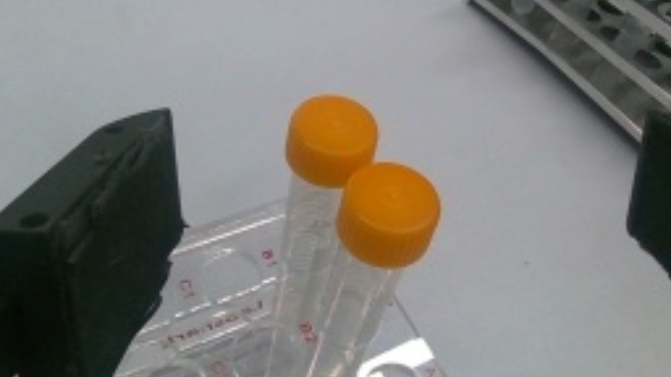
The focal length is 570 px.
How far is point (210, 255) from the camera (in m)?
0.157
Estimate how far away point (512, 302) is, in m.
0.244
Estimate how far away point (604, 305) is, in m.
0.250
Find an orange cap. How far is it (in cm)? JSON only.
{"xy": [389, 197], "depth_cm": 11.7}
